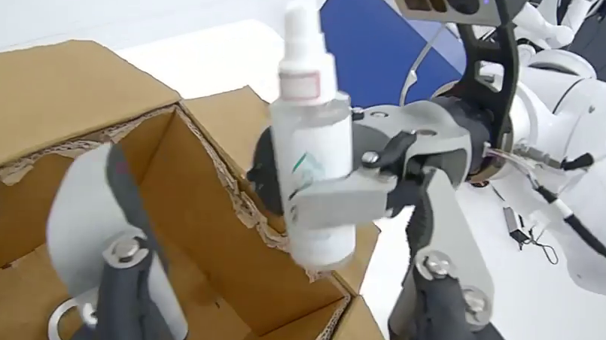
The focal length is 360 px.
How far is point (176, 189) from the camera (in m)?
0.373
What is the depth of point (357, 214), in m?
0.171
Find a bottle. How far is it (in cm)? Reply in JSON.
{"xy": [312, 129], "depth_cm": 16.3}
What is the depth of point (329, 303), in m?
0.315
